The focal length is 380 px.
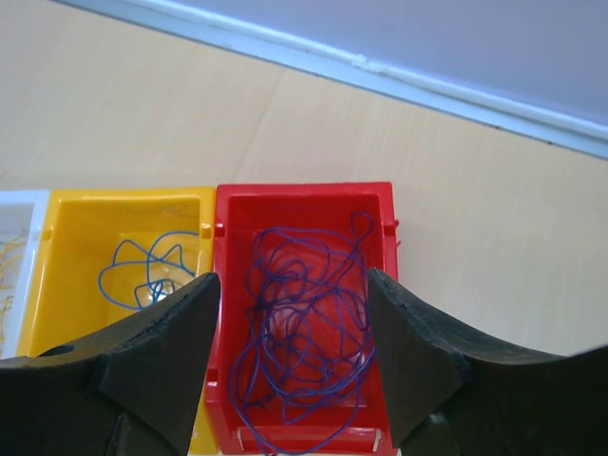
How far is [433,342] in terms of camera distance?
78mm

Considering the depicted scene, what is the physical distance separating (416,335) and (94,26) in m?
0.47

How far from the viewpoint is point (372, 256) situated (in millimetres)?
271

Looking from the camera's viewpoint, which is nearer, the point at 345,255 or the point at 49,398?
the point at 49,398

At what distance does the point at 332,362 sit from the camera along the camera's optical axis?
289mm

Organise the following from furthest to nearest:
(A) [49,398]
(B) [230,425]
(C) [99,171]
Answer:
(C) [99,171]
(B) [230,425]
(A) [49,398]

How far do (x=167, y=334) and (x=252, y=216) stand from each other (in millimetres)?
186

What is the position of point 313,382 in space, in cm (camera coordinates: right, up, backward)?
(0.6, -11.5, -28.5)

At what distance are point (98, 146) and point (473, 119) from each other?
14.11 inches

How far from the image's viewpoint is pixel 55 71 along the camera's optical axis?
15.30 inches

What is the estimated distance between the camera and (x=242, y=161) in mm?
346

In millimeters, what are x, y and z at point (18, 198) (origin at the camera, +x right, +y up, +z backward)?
(-205, 23, -265)

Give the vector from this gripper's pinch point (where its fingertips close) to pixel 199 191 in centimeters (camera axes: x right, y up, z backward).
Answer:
(-6.8, 4.6, -10.7)

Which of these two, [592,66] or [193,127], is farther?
[193,127]

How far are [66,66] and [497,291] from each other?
47.1 cm

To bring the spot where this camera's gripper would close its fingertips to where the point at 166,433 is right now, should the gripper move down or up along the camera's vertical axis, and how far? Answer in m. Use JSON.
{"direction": "down", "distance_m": 0.032}

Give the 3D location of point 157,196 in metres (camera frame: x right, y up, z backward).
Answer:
(-0.102, 0.024, -0.257)

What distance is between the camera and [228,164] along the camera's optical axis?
346mm

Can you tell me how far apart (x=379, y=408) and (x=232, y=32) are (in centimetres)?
38.2

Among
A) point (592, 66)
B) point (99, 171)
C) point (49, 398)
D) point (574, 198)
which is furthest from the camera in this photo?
point (99, 171)

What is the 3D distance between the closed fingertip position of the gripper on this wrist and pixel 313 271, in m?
0.16

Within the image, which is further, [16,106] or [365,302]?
[16,106]

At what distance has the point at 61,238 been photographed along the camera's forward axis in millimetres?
259

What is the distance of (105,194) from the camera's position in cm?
25.9

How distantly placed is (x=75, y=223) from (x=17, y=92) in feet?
0.73

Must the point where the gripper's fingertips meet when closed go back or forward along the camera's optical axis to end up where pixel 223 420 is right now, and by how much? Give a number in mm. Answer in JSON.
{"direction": "forward", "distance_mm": 81}

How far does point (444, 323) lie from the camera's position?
0.296 ft
